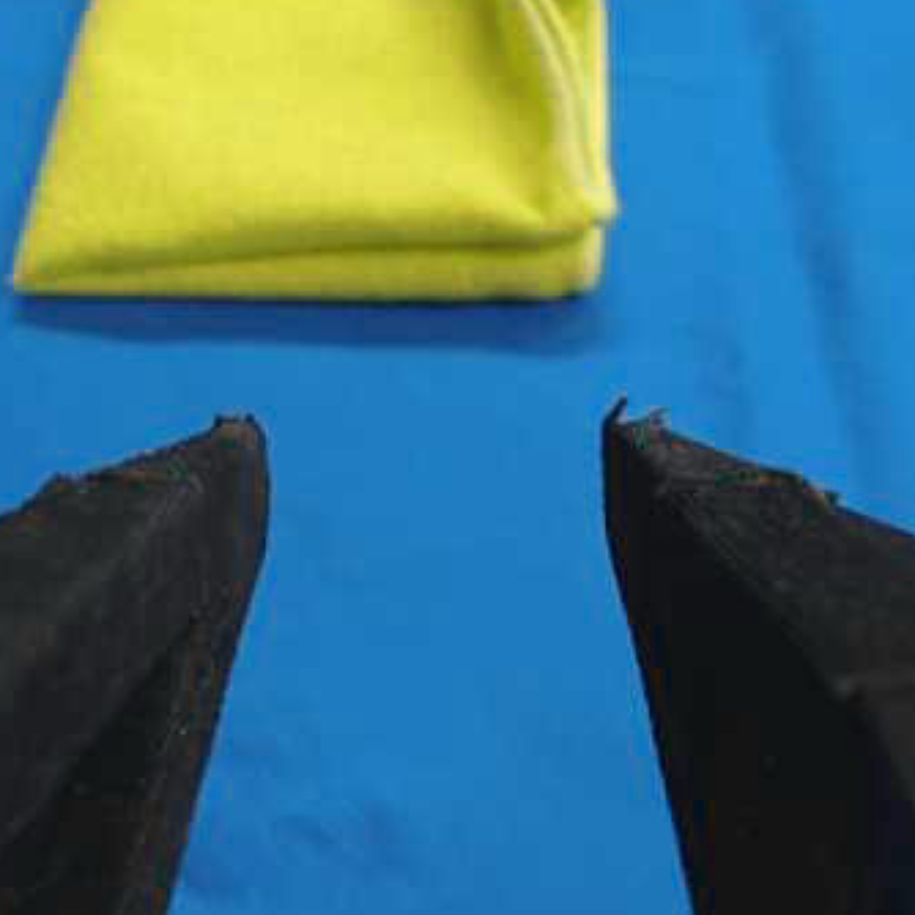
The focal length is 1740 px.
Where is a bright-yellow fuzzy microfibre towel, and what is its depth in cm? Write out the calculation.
Position in the image: (321, 105)
Endpoints: (69, 76), (606, 76)
Size in pixels = 606 − 69 = 537 px
Physical size ≈ 13.5 cm
Distance from the camera = focal length × physical size ÷ size in pixels = 1740 × 13.5 ÷ 537 = 43.7 cm
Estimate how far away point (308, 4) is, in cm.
46.0
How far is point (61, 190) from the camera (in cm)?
42.0
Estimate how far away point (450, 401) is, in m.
0.393
